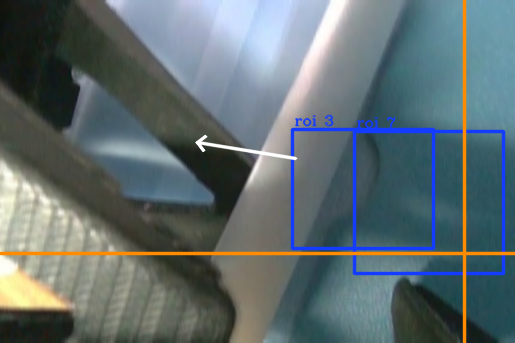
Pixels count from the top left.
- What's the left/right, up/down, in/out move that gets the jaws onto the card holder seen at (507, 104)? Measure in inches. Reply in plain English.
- 2 inches right, 2 inches up and 1 inch forward.
